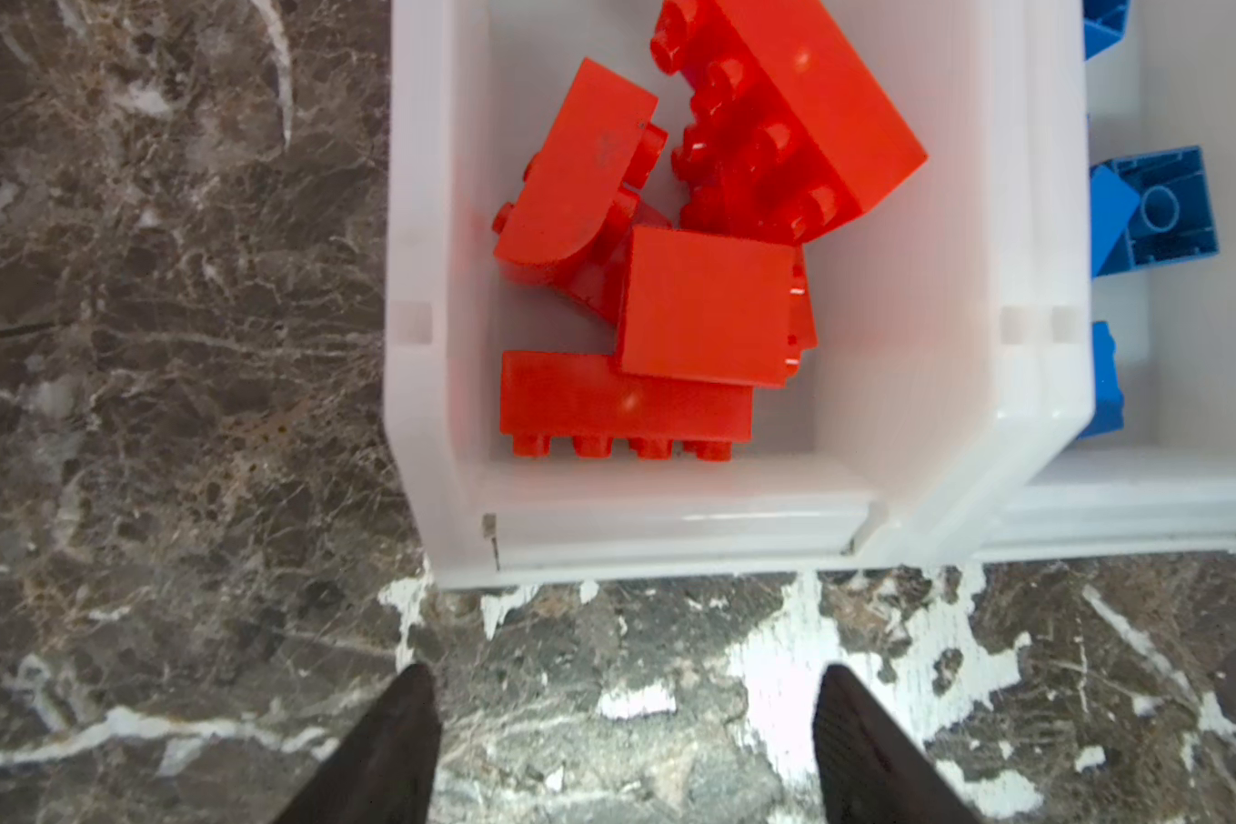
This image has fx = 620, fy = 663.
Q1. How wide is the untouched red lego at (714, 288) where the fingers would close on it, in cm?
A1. 3.9 centimeters

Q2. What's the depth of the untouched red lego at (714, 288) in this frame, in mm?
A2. 141 millimeters

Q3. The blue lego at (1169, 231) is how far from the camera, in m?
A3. 0.190 meters

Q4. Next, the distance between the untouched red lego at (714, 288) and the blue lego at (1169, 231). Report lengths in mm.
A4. 158 millimeters

